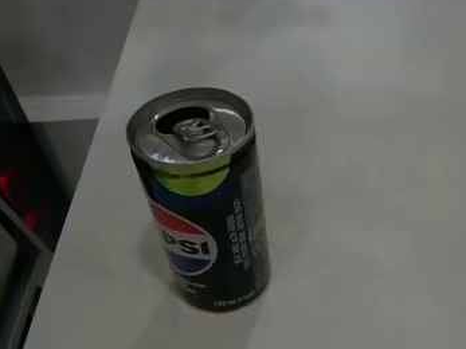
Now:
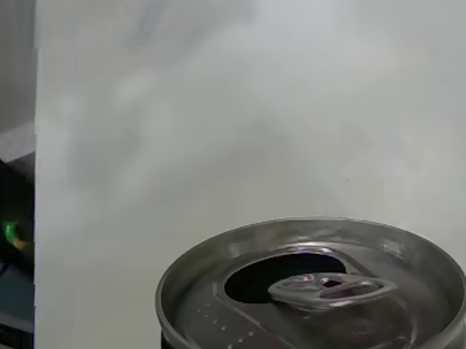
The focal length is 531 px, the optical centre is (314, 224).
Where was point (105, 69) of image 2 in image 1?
[195, 25]
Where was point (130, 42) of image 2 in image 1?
[222, 15]
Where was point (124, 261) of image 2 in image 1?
hidden
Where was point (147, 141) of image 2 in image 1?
[217, 80]
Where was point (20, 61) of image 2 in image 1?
[77, 41]
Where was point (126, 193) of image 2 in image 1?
hidden
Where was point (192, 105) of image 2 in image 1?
[263, 68]
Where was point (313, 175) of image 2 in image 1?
[352, 137]
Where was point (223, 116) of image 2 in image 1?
[287, 81]
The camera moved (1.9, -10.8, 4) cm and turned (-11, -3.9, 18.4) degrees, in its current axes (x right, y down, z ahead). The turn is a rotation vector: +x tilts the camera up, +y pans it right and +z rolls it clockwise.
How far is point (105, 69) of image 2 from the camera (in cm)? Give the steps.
Match in image 1: (195, 25)
Lens distortion: small
With the camera's turn undone = (195, 25) rotated by (11, 3.9, -18.4) degrees = (146, -48)
Shift in y = -48 - 69 = -117 px
Pixels from centre = -48 - 224 = -272 px
Depth = (focal length * move down - pixels from centre * move ahead) / shift = (531 * (-10.8) - (-272) * 4) / (-117) = (-5734.8 - (-1088)) / (-117) = -4646.8 / (-117) = 39.7 cm
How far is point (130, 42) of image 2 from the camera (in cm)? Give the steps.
Match in image 1: (222, 15)
Lens distortion: small
With the camera's turn undone = (222, 15) rotated by (11, 3.9, -18.4) degrees = (168, -69)
Shift in y = -69 - 42 = -111 px
Pixels from centre = -69 - 224 = -293 px
Depth = (focal length * move down - pixels from centre * move ahead) / shift = (531 * (-10.8) - (-293) * 4) / (-111) = (-5734.8 - (-1172)) / (-111) = -4562.8 / (-111) = 41.1 cm
